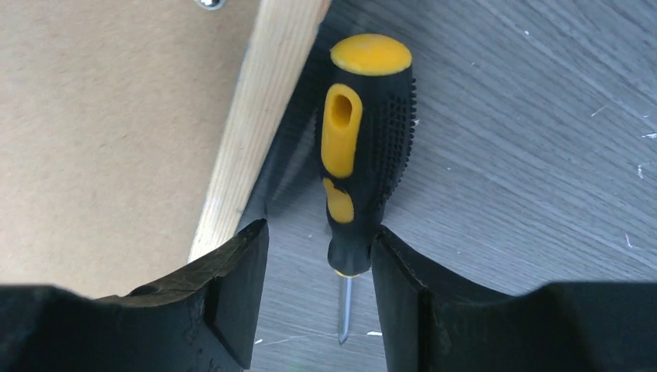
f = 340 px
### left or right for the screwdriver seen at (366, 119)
right

